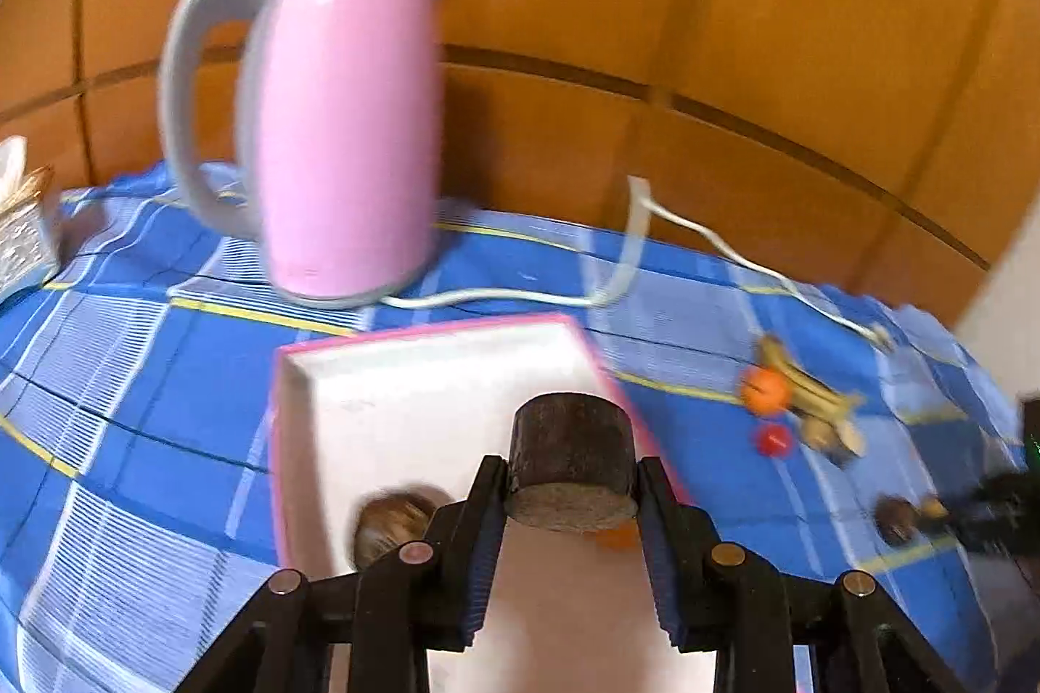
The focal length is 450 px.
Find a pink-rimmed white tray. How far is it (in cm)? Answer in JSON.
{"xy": [426, 367], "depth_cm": 26.6}
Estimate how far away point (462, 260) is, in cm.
36.2
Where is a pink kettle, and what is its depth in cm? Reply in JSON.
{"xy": [341, 120], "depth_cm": 20.4}
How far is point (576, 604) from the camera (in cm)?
18.9
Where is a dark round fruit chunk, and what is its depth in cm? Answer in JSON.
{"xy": [569, 461], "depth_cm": 10.3}
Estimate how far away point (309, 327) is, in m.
0.267
